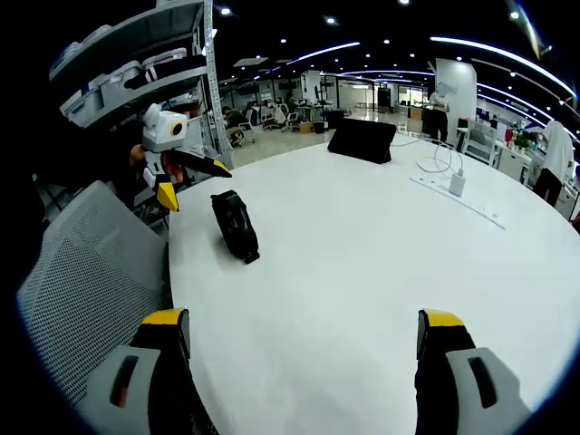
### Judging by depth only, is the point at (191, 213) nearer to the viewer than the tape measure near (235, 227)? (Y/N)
N

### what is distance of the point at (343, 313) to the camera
196 mm

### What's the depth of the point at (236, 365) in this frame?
153 mm

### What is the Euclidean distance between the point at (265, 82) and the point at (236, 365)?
6519 mm

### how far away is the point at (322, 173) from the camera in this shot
509 mm

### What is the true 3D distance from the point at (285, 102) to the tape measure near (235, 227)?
5518 mm

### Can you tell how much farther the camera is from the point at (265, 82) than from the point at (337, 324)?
4570 mm

